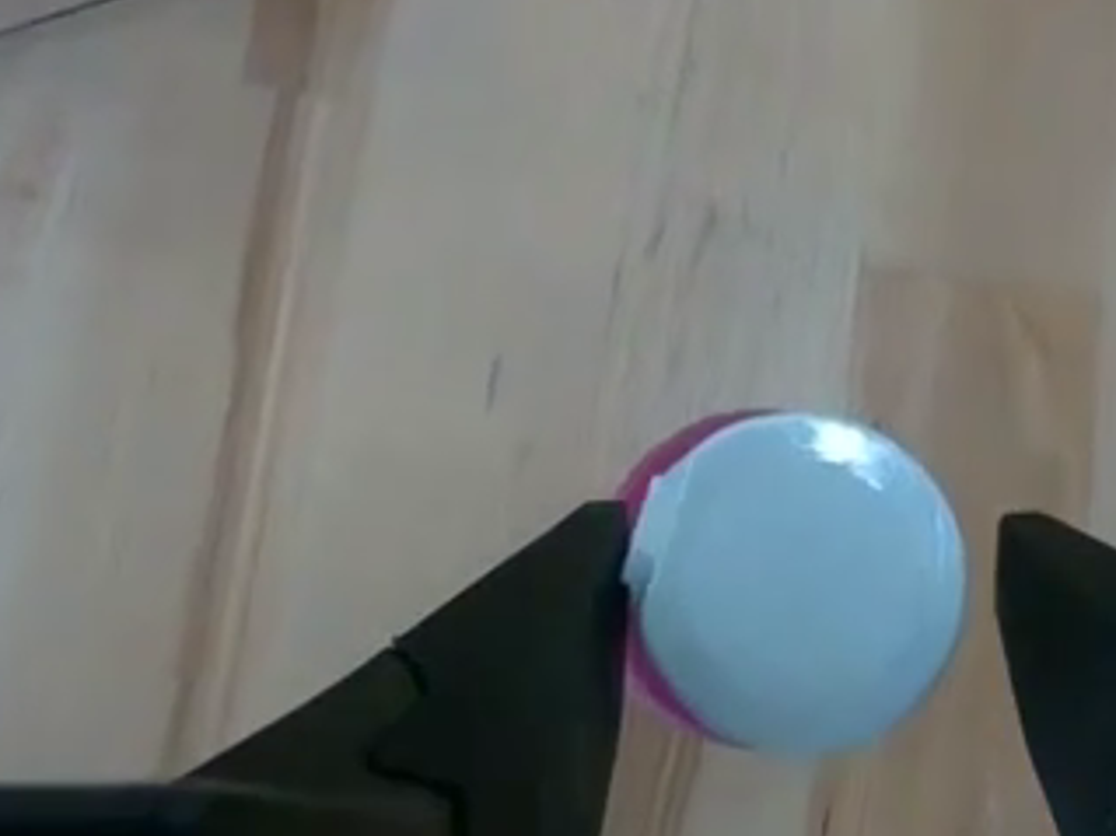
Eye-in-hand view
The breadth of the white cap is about 28 mm.
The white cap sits 93 mm from the camera.
